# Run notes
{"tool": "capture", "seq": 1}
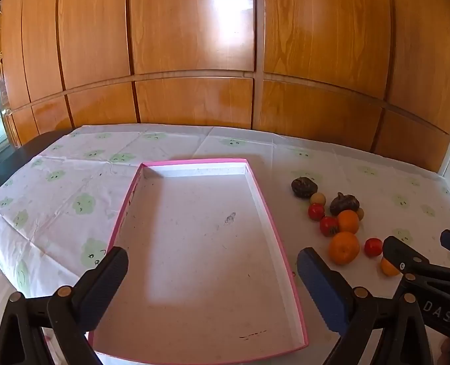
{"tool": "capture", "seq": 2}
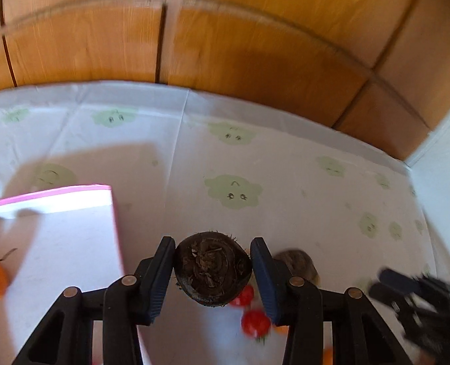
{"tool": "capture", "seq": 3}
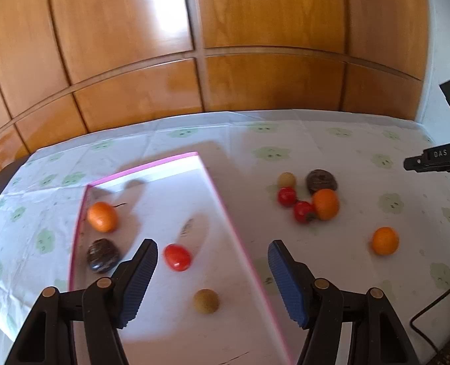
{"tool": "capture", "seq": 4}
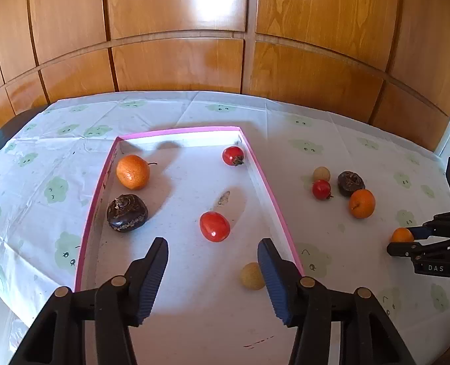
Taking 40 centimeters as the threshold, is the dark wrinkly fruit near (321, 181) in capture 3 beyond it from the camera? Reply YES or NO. NO.
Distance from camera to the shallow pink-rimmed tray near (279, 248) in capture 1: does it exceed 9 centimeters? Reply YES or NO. YES.
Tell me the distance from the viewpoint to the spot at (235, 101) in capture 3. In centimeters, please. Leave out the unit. 49.3
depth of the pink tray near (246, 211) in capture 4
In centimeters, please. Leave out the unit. 22.4
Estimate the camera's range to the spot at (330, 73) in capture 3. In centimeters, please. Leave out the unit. 42.7
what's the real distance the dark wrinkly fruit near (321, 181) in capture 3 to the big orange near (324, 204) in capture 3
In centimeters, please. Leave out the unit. 5.0
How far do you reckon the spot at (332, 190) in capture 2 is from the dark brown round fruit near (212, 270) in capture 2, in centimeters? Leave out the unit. 25.6
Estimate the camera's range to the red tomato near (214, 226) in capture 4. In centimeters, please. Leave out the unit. 18.2
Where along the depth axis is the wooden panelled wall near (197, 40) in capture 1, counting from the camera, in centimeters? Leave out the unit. 44.5
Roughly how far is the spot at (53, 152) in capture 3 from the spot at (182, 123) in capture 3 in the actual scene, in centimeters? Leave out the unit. 43.3
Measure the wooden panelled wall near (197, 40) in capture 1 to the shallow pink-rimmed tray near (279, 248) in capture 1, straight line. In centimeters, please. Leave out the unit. 52.7
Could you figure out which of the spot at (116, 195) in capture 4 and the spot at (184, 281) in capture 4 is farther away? spot at (116, 195) in capture 4
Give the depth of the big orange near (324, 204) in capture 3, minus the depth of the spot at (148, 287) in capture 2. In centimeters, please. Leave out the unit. 15.1
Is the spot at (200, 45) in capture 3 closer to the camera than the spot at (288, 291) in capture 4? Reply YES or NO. NO.
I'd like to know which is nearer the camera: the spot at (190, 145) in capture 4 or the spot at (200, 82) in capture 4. spot at (190, 145) in capture 4
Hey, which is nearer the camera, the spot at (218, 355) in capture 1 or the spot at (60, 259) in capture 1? spot at (218, 355) in capture 1
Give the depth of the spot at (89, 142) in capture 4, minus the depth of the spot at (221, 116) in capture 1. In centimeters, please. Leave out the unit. -25.6
